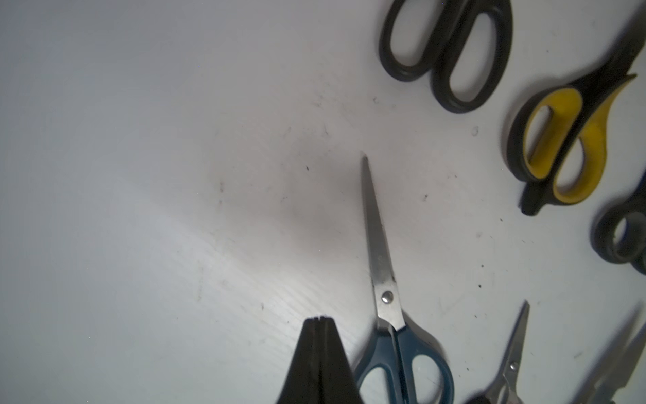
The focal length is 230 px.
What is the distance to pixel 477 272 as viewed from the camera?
15.0 cm

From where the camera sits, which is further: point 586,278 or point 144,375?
point 586,278

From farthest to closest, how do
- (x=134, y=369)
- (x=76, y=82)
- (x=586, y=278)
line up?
(x=586, y=278) → (x=134, y=369) → (x=76, y=82)

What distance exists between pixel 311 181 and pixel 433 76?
0.09 meters

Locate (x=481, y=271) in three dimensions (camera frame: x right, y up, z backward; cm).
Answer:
(10.2, -4.2, -15.0)

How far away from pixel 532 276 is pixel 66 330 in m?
0.29

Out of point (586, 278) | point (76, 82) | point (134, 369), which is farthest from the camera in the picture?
point (586, 278)

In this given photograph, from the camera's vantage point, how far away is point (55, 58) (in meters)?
0.11

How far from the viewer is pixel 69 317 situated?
12.8cm

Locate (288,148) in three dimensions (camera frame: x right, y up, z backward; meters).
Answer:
(-0.020, 0.029, -0.129)

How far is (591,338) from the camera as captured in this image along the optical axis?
16.5 centimetres

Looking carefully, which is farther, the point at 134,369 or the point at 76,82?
the point at 134,369

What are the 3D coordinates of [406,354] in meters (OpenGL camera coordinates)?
(0.051, -0.088, -0.144)

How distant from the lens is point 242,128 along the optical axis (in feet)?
0.41

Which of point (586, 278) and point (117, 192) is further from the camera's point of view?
point (586, 278)

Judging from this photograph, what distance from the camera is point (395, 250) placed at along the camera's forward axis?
143 millimetres

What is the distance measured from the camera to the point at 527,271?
15.3 centimetres

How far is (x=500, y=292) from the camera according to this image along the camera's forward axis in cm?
15.3

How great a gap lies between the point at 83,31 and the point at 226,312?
158 millimetres

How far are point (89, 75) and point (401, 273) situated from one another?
0.20 metres

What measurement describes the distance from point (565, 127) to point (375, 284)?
5.45 inches

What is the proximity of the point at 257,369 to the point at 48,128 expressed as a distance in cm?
16.9

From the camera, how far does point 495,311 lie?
6.09 inches
